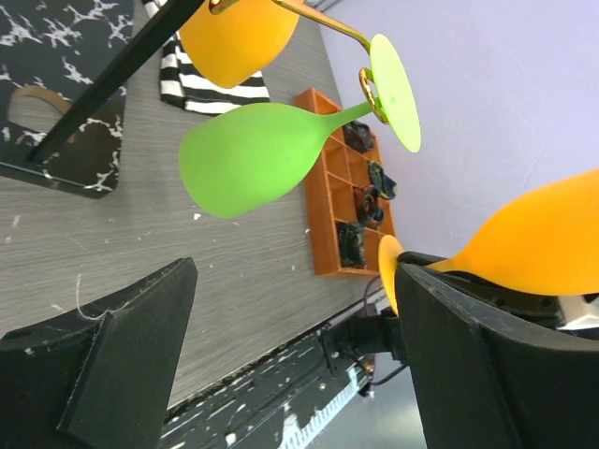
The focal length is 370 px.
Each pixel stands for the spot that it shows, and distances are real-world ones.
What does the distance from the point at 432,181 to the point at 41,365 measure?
33.98 inches

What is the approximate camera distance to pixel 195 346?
399 mm

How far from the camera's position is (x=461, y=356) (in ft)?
0.290

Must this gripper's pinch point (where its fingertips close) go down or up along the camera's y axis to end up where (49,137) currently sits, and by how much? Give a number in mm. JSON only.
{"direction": "up", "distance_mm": 84}

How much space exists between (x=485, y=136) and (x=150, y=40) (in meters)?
0.749

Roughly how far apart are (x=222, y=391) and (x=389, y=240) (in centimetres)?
25.6

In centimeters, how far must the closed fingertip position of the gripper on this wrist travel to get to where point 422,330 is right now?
5.6

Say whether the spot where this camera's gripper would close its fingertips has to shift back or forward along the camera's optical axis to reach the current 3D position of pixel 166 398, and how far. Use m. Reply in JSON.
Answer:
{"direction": "back", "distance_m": 0.032}

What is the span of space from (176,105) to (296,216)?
253mm

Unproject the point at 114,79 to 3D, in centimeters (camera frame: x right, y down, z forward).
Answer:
(-11.2, -8.9, 22.0)

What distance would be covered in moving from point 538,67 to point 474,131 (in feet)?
0.519

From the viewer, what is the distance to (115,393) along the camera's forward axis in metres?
0.085

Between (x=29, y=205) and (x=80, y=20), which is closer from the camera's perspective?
(x=29, y=205)

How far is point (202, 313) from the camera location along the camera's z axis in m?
0.418

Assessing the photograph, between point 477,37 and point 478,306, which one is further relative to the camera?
point 477,37

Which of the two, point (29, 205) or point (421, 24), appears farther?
point (421, 24)

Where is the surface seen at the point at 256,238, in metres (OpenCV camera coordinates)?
(-0.060, 0.018, 0.522)

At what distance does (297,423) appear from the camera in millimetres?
485

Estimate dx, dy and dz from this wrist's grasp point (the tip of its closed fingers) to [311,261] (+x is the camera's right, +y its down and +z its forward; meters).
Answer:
(0.022, 0.042, 0.462)

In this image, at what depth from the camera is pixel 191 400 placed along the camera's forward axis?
37.9cm

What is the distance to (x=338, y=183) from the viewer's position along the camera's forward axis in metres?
0.686

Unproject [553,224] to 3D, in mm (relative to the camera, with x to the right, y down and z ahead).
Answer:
(164, -1, 234)

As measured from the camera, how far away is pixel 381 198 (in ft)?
2.646

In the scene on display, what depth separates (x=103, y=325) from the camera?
8.0 centimetres

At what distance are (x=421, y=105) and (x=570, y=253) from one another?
682 mm

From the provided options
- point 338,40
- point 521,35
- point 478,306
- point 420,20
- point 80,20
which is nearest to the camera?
point 478,306

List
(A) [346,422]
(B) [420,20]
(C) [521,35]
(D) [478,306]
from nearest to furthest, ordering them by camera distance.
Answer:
(D) [478,306], (A) [346,422], (C) [521,35], (B) [420,20]
